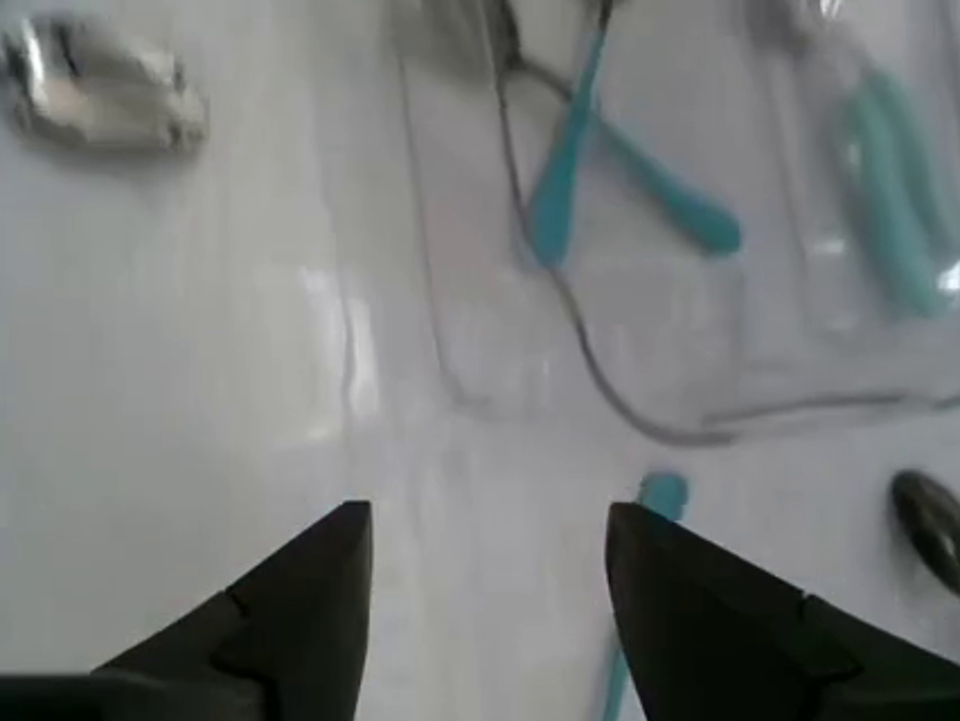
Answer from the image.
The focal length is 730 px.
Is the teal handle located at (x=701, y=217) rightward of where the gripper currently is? Yes.
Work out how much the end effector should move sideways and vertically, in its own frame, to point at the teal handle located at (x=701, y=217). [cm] Move the gripper 11.2 cm right and 2.2 cm up.
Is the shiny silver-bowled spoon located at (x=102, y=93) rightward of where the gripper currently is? No.
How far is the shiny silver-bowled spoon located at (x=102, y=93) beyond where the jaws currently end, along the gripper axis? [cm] 15.3 cm more.
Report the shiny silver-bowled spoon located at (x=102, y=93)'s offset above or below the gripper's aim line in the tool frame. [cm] It's 6.8 cm up.
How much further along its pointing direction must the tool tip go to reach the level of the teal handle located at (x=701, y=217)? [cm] Still 23.5 cm.
